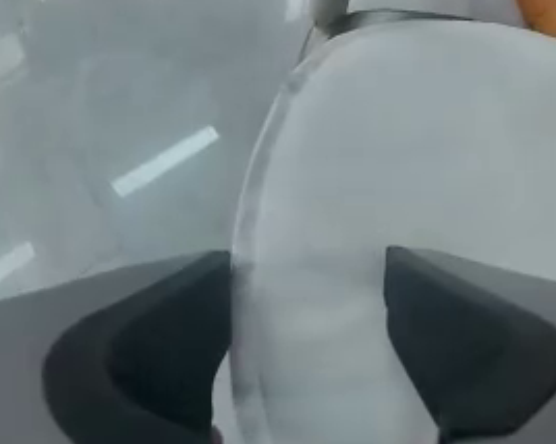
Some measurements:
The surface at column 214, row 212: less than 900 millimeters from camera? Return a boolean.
true

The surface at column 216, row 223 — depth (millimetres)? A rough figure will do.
580

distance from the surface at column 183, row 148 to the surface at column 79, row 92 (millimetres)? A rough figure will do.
277

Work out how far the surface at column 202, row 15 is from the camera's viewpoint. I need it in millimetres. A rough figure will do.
665

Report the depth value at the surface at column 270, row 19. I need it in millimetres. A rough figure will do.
687

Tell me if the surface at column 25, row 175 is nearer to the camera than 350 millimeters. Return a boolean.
false

